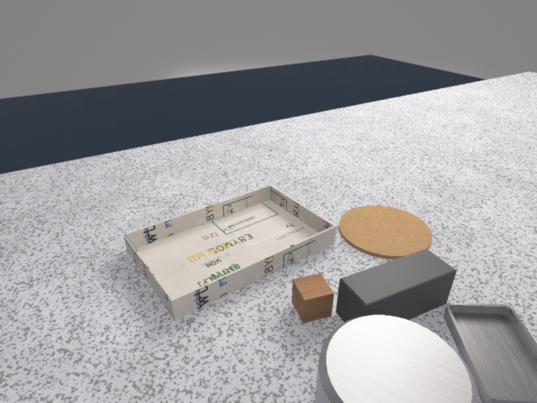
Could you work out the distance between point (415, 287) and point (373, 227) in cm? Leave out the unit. 12.2
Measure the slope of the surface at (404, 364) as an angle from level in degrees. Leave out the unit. 0
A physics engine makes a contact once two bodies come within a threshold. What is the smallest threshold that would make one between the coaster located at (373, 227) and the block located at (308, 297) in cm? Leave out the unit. 7.4
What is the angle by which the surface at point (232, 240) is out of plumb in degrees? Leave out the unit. 90
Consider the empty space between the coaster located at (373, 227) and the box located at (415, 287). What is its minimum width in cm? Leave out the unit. 2.9
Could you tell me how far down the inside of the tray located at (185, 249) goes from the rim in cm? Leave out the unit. 1.8
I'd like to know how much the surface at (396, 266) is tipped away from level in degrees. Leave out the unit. 0
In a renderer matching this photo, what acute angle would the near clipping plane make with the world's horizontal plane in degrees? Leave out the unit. 60
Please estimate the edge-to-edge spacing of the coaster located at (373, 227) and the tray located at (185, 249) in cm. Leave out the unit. 1.2
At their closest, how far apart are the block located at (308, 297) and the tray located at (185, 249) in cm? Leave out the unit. 3.6
